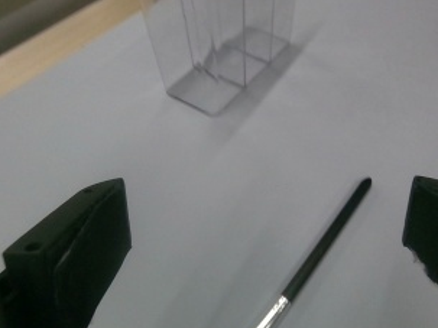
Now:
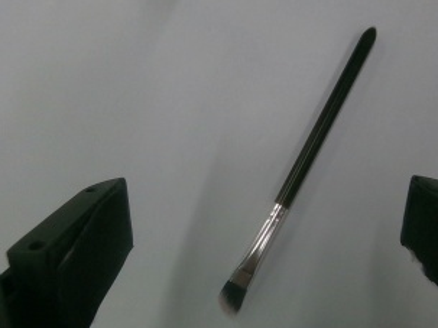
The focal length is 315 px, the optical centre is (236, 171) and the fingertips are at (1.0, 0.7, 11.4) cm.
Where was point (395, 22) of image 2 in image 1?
[386, 177]
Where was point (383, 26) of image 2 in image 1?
[377, 178]
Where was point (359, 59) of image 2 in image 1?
[357, 198]
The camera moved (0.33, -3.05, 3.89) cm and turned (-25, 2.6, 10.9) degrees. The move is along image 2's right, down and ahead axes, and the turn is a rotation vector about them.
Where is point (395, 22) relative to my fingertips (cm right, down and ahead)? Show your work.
Same point in image 1: (386, 177)
Lens distortion: small
Without the rotation = (386, 177) rotated by (25, -2.6, -10.9) degrees = (369, 2)
Disparity in x = 369 − 395 = -26 px
Pixels from centre = 369 − 236 = 133 px
Depth = (focal length × move right − pixels from centre × move ahead) ÷ disparity = (315 × 0.33 − 133 × 3.89) ÷ (-26) = (103.95 − 517.37) ÷ (-26) = -413.42 ÷ (-26) = 15.9 cm
Right of the camera = (x − centre x) × depth ÷ focal length = (395 − 236) × 15.9 ÷ 315 = 8.0 cm
Down from the camera = (y − centre y) × depth ÷ focal length = (22 − 171) × 15.9 ÷ 315 = -7.5 cm
Offset = (right, down, depth) − fingertips = (8.0, -7.5, 15.9) − (1.0, 0.7, 11.4) = (7.0, -8.2, 4.5) cm
Between the fingers? no
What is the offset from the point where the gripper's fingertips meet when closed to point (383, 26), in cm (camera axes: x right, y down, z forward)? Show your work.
Same point in image 1: (377, 178)
Lens distortion: small
Without the rotation = (377, 178) rotated by (25, -2.6, -10.9) degrees = (359, 5)
Disparity in x = 359 − 383 = -24 px
Pixels from centre = 359 − 236 = 123 px
Depth = (focal length × move right − pixels from centre × move ahead) ÷ disparity = (315 × 0.33 − 123 × 3.89) ÷ (-24) = (103.95 − 478.47) ÷ (-24) = -374.52 ÷ (-24) = 15.6 cm
Right of the camera = (x − centre x) × depth ÷ focal length = (383 − 236) × 15.6 ÷ 315 = 7.3 cm
Down from the camera = (y − centre y) × depth ÷ focal length = (26 − 171) × 15.6 ÷ 315 = -7.2 cm
Offset = (right, down, depth) − fingertips = (7.3, -7.2, 15.6) − (1.0, 0.7, 11.4) = (6.3, -7.9, 4.2) cm
Between the fingers? no
